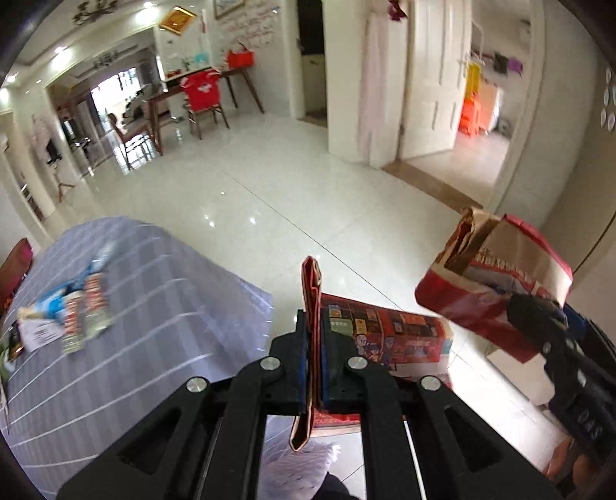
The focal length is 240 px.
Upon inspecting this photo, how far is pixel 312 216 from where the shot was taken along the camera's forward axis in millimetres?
1212

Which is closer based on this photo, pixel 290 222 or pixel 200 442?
pixel 200 442

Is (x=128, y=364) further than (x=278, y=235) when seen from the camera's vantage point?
No

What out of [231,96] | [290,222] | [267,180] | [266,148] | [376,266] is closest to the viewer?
[376,266]

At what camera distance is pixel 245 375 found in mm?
70

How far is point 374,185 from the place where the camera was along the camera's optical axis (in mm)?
1372

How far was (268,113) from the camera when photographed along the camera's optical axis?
247.3 centimetres

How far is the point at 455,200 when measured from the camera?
1.280 meters

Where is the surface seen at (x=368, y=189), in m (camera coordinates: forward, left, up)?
(1.351, -0.339, 0.410)

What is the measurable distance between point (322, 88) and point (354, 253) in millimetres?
2226

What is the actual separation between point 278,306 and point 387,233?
624 millimetres

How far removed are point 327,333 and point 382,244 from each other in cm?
102.3

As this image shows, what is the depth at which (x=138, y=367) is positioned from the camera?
4.97 inches

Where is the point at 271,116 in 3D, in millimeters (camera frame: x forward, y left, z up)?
(2381, 464, 1637)

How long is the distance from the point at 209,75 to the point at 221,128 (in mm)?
702

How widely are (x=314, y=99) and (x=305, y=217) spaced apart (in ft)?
6.121

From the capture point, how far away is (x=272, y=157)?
1670 millimetres

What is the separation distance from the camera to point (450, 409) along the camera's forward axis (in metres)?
0.053

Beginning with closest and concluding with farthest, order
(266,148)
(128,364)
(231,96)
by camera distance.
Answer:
1. (128,364)
2. (266,148)
3. (231,96)

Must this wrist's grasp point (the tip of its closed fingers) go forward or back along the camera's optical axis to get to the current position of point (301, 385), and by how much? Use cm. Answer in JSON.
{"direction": "back", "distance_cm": 5.9}

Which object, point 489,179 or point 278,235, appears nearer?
point 278,235

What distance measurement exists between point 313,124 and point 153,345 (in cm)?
242.2

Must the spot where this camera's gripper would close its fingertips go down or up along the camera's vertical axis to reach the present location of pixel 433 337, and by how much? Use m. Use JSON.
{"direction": "down", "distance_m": 0.024}

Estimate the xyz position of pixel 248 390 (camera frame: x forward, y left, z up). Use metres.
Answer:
(0.064, 0.019, -0.041)

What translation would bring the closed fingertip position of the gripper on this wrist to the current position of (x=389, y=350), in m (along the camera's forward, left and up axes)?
(0.007, -0.050, -0.025)

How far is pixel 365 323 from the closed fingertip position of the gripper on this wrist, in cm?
3.9

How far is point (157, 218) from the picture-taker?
131.1 centimetres
